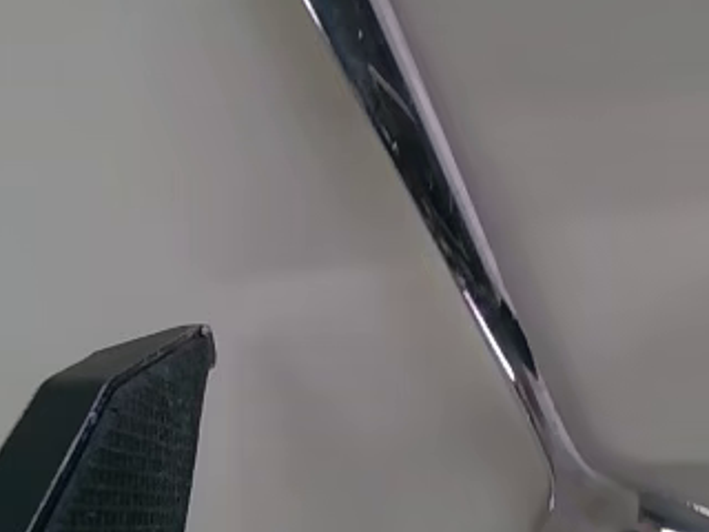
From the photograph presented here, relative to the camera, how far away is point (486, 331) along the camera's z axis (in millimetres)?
122

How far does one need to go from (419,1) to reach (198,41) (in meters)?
0.028

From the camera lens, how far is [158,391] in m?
0.086

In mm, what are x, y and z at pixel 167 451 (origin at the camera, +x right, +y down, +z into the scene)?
(-19, 19, 88)

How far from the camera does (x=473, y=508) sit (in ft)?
0.415

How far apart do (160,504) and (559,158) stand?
0.069m

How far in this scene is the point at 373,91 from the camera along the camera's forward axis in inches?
4.47

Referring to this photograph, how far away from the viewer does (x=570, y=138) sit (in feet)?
0.387

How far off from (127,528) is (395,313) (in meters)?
0.055

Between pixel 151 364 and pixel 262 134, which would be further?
pixel 262 134

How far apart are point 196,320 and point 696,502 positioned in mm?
77

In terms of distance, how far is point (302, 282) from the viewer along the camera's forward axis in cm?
12.0

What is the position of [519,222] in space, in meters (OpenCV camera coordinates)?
(0.023, -0.006, 0.119)

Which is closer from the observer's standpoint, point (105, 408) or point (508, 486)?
point (105, 408)

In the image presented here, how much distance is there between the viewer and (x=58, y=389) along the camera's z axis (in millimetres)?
78

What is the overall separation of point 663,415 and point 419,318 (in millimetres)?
38

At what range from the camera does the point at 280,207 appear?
0.386ft

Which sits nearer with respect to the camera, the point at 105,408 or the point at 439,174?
the point at 105,408

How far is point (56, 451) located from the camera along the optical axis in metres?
0.070

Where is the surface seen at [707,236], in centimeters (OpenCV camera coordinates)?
(4.9, -0.4, 12.1)
